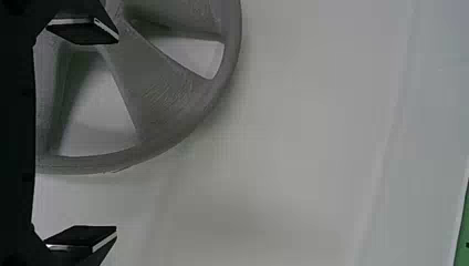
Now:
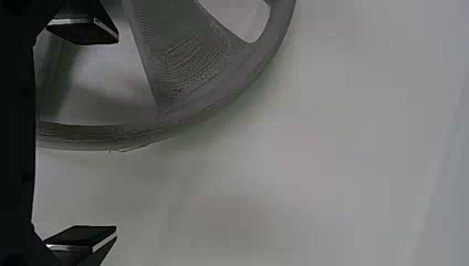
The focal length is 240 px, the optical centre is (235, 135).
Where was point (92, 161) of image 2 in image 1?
[91, 181]
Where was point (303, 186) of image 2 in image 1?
[263, 188]
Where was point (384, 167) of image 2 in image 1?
[332, 168]
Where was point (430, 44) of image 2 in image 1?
[367, 62]
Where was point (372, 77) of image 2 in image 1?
[317, 94]
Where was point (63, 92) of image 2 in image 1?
[66, 131]
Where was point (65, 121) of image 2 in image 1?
[69, 154]
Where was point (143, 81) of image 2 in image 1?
[126, 117]
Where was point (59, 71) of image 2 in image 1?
[62, 115]
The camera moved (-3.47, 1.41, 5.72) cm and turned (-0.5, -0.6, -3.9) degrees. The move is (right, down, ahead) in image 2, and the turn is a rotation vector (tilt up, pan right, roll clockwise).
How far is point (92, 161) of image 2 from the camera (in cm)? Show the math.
In image 1: (91, 181)
Lens distortion: small
With the camera's turn undone = (91, 181) rotated by (0.5, 0.6, 3.9) degrees = (92, 169)
Parallax in y = 169 - 161 = 8 px, too small to triangulate
Depth by eye ≈ 18.1 cm
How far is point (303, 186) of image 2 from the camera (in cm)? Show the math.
In image 1: (263, 188)
Lens distortion: small
With the camera's turn undone = (263, 188) rotated by (0.5, 0.6, 3.9) degrees = (262, 188)
Parallax in x = 262 - 303 = -41 px
Pixels from centre = 262 - 235 = 27 px
Depth = (focal length · move right - pixels from centre · move ahead) / parallax = (240 · (-3.47) - 27 · 5.72) / (-41) = (-832.8 - 154.44) / (-41) = -987.24 / (-41) = 24.1 cm
